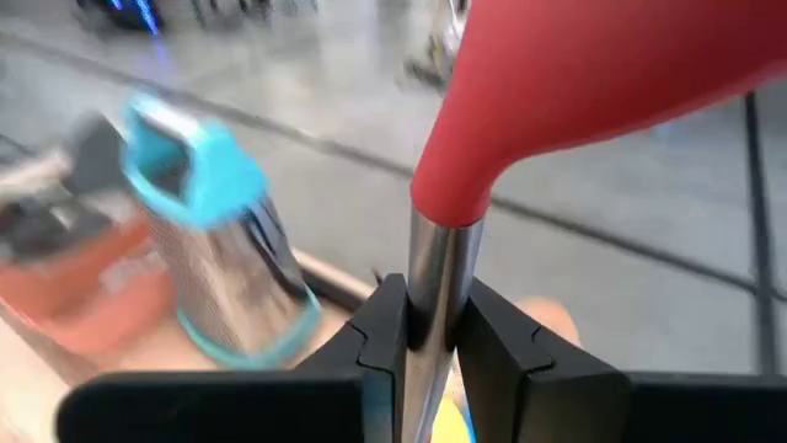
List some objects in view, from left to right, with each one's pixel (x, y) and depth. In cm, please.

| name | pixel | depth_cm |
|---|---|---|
| orange plastic container | [97, 295] | 48.4 |
| metal box grater | [244, 298] | 36.5 |

